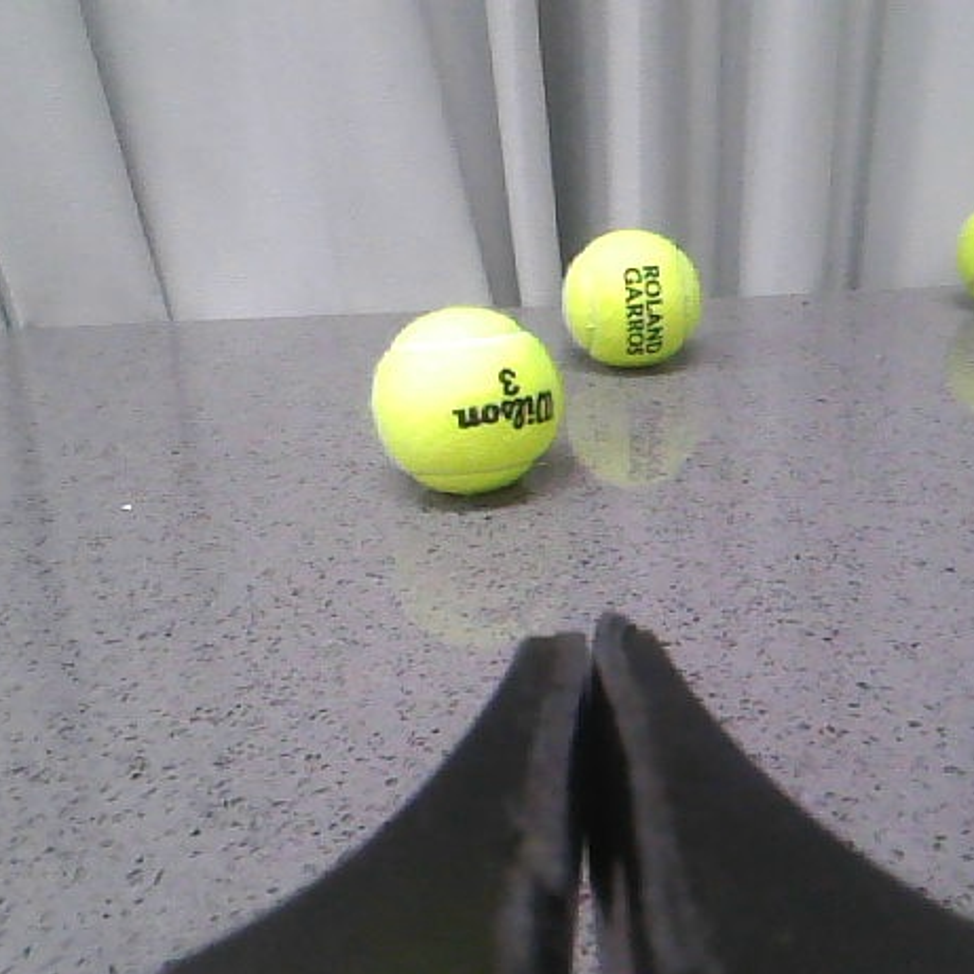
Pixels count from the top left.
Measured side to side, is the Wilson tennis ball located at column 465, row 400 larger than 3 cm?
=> Yes.
